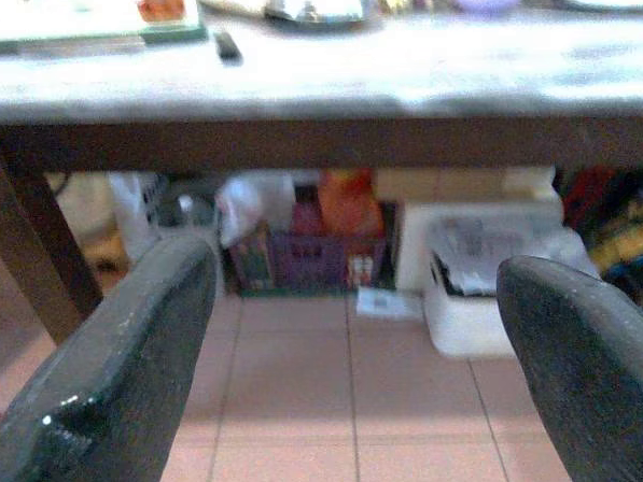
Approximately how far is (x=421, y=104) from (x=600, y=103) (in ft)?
0.54

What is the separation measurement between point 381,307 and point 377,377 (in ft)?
0.67

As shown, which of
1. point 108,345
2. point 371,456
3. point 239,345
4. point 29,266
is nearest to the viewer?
point 108,345

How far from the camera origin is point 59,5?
1.998ft

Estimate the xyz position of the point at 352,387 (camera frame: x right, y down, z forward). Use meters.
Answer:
(0.069, 0.324, 0.968)

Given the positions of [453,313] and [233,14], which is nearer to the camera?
[233,14]

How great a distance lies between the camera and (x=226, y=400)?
948 mm

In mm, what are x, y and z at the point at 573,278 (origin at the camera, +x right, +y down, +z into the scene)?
(47, 7, 81)

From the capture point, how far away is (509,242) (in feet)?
3.07

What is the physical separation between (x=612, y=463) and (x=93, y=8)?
0.73 metres

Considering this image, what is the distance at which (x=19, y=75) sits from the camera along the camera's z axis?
462 mm

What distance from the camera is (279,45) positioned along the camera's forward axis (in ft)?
1.70

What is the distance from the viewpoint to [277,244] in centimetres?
109.4

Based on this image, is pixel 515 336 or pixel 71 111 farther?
pixel 71 111

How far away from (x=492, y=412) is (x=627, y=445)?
0.97 meters

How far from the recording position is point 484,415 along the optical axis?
35.98 inches

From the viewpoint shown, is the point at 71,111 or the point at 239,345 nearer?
the point at 71,111

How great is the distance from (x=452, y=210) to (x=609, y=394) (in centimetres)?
98.6

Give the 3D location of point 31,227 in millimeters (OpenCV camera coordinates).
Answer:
(-347, -16, 529)

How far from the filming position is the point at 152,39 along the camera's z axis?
540 millimetres

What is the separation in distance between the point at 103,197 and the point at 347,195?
2.032 feet

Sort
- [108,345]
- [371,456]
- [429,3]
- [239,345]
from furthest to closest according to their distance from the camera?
[239,345] → [371,456] → [429,3] → [108,345]

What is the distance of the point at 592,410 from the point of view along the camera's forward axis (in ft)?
0.23
